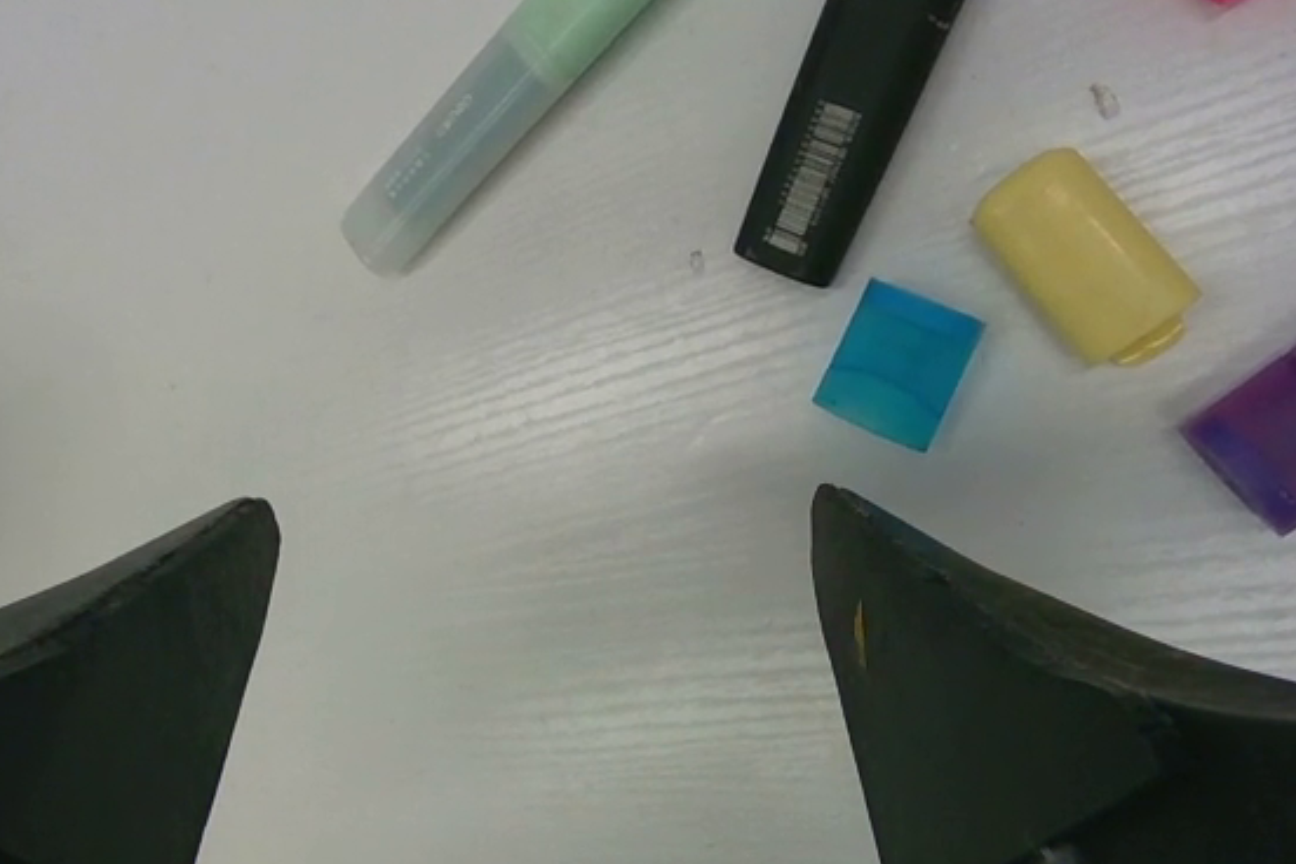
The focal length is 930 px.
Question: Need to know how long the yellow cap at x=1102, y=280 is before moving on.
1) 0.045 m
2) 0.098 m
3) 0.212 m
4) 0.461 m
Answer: 1)

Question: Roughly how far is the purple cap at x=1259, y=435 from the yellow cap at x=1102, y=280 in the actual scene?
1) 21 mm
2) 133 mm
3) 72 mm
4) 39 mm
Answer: 4)

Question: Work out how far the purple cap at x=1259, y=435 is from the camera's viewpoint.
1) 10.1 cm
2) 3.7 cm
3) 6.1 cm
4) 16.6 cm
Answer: 4)

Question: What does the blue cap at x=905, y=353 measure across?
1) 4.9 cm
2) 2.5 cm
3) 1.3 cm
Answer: 2)

